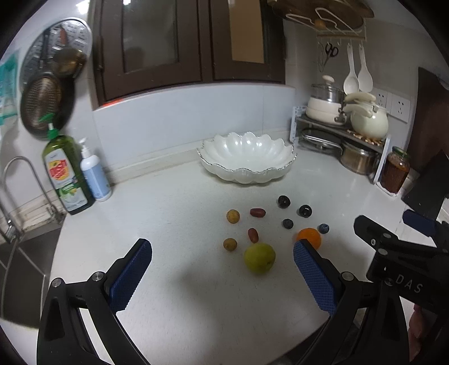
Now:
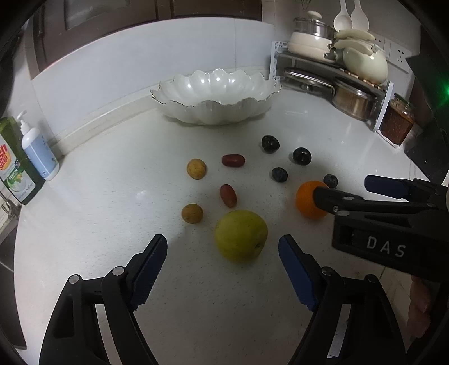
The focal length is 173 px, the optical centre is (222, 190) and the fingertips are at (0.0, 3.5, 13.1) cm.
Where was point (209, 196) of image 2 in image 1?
[240, 235]
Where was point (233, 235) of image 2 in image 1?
[255, 254]
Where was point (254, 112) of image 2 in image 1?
[276, 176]
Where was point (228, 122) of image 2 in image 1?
[255, 183]
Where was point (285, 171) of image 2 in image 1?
[291, 221]
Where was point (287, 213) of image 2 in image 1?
[289, 248]
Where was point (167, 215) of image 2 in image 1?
[212, 244]
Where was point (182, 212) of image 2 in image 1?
[223, 243]
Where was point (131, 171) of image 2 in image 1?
[181, 210]
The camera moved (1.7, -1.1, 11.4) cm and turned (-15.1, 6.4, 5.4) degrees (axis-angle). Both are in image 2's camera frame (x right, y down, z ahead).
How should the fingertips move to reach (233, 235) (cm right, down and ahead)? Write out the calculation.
Match in image 1: (255, 254)
Lens distortion: too large to triangulate
Estimated depth ≈ 13.5 cm
Right of the camera = (x - centre x) · depth / focal length = (233 - 222) · 13.5 / 173 = 0.9 cm
Down from the camera = (y - centre y) · depth / focal length = (235 - 190) · 13.5 / 173 = 3.5 cm
From the fingertips = (right, down, depth) - fingertips = (0.9, 3.5, 13.5) - (0.0, 3.5, 13.1) = (0.9, 0.0, 0.4) cm
Would closing now pinch that exact spot? yes
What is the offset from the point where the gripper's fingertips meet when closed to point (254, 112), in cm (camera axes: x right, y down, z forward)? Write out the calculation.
Match in image 1: (276, 176)
Lens distortion: too large to triangulate
Estimated depth ≈ 28.7 cm
Right of the camera ≈ 5.9 cm
Down from the camera ≈ -14.1 cm
From the fingertips = (right, down, depth) - fingertips = (5.9, -14.1, 28.7) - (0.0, 3.5, 13.1) = (5.9, -17.6, 15.6) cm
Would closing now pinch that exact spot? no
